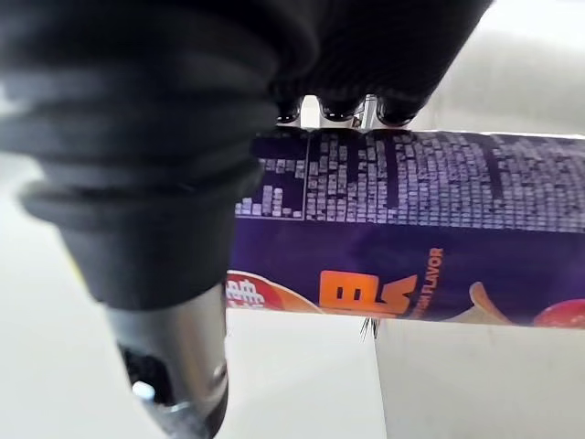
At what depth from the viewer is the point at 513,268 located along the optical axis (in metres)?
0.097

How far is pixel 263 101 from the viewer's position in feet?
0.182

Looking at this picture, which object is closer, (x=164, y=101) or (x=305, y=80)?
(x=164, y=101)

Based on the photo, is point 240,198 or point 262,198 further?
point 262,198

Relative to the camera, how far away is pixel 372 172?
104 mm

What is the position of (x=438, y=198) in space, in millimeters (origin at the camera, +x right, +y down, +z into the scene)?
(54, -11, 98)

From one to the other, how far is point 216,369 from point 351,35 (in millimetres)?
91

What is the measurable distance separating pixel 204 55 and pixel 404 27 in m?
0.047

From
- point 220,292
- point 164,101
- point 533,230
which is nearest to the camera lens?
point 164,101

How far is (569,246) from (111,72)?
0.136m

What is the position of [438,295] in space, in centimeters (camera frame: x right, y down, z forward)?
(5.7, 2.4, 10.3)

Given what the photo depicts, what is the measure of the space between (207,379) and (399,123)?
0.115 meters

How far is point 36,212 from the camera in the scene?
0.052 meters

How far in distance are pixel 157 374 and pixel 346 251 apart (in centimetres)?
6.8

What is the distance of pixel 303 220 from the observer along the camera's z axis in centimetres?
10.0

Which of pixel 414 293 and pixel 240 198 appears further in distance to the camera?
pixel 414 293

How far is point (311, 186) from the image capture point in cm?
10.3

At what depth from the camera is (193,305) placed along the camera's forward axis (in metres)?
0.064

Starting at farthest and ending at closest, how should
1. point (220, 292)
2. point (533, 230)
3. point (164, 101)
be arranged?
point (533, 230)
point (220, 292)
point (164, 101)

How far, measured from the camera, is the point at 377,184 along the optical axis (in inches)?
3.99

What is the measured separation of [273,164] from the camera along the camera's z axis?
10.8cm

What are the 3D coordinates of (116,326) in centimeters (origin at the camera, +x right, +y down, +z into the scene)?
(-4.0, 2.3, 6.5)

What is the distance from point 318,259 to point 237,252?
0.031 meters
